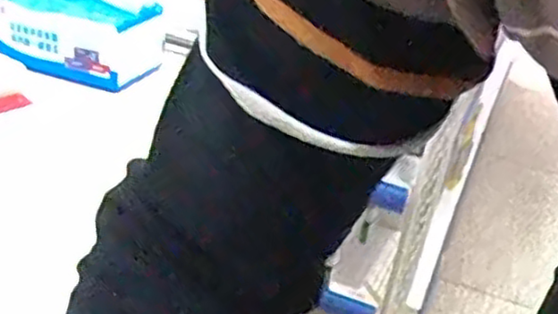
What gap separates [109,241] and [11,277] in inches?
13.43

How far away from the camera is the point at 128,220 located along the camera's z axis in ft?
0.930

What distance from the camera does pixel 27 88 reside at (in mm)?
594

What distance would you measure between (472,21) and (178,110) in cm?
12.8

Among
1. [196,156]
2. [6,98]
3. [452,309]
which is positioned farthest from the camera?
[452,309]

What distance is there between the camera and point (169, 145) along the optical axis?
28.4 centimetres

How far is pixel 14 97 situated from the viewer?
57.8 centimetres

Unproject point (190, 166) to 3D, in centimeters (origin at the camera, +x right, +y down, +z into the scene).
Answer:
(-3.6, 0.4, 28.4)

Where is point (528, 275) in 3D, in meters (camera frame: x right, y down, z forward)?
(0.651, 0.309, 1.861)

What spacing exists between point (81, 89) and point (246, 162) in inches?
15.44

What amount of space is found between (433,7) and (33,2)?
51.5cm

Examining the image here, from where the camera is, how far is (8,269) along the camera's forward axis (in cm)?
57.3

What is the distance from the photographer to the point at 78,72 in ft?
2.080

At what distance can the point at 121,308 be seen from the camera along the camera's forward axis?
0.946 feet

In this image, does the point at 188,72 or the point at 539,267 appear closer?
the point at 188,72

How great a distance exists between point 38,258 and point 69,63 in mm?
178

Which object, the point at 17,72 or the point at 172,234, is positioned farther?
the point at 17,72

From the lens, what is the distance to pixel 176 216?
11.27 inches

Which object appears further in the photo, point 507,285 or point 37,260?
point 507,285

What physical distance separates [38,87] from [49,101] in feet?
0.050

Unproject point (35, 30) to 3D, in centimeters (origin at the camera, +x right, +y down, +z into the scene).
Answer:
(-21.9, -11.3, 62.2)

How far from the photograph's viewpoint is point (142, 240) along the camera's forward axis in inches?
11.21

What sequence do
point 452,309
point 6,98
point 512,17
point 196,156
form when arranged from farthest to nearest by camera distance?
point 452,309
point 6,98
point 196,156
point 512,17
